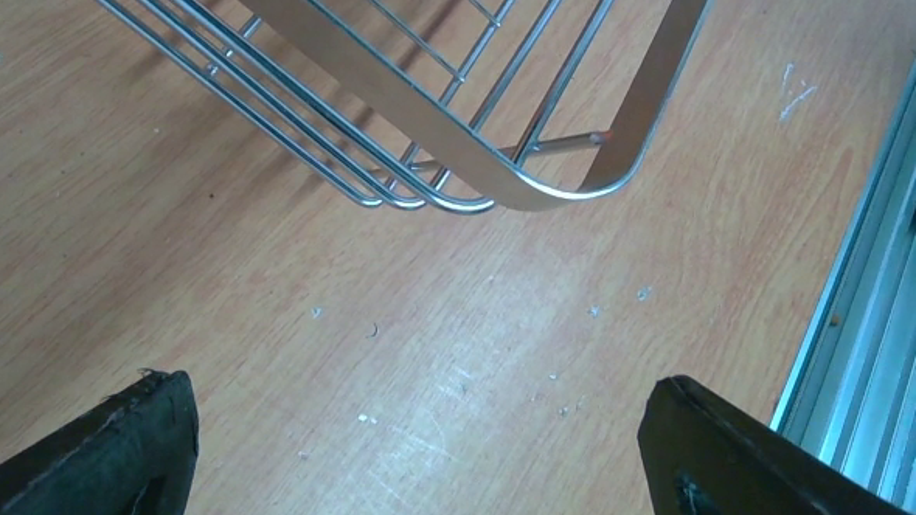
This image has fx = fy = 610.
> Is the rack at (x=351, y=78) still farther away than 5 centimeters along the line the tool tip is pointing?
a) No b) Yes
a
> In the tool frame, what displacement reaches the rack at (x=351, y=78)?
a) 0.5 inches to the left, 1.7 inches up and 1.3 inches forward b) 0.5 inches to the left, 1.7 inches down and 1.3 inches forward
a
